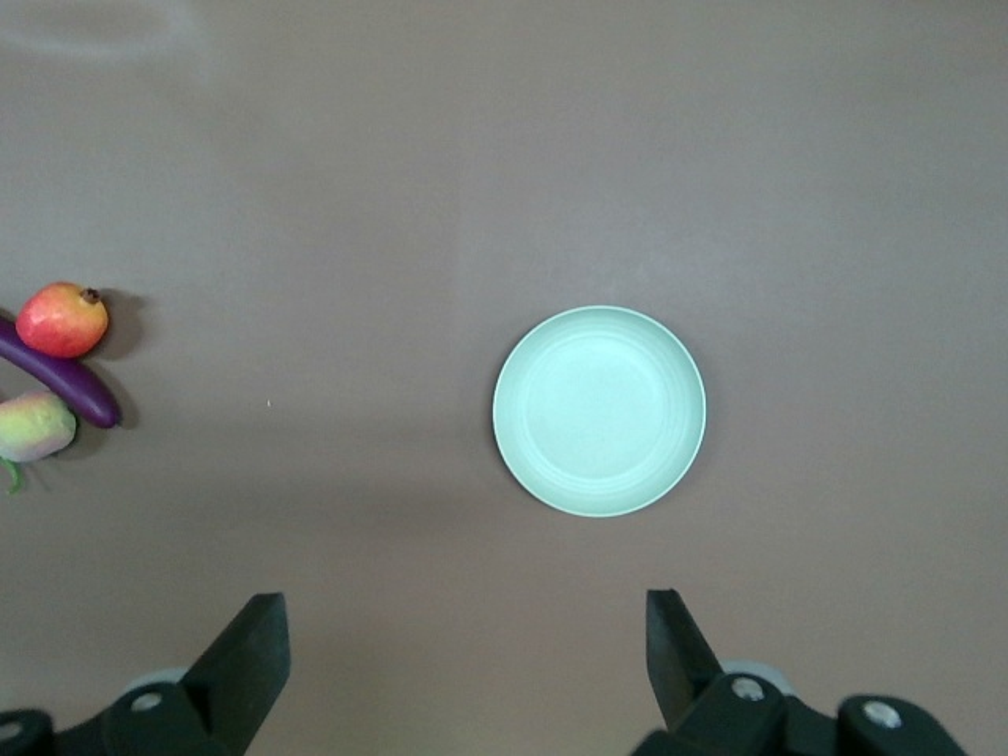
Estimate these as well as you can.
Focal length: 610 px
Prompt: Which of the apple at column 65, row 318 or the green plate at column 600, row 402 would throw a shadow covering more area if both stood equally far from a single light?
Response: the green plate

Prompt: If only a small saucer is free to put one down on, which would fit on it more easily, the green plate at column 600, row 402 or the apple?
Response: the apple

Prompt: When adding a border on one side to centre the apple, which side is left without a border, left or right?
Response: right

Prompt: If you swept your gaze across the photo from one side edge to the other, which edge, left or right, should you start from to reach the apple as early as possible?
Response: left

